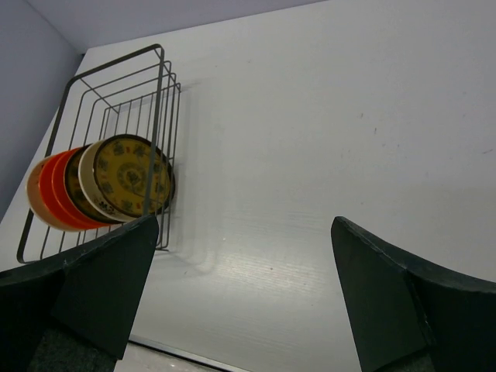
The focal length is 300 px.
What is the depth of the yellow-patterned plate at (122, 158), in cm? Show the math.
True span ≈ 13.0 cm
Edge pixels: (97, 183), (170, 166)
Apparent span = √((170 − 97)² + (183 − 166)²) = 75 px
Distance = focal length × true span / apparent span = 300 × 13.0 / 75 = 52.0 cm
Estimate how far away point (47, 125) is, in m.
0.88
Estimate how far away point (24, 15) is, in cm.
81.4
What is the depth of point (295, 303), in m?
0.41
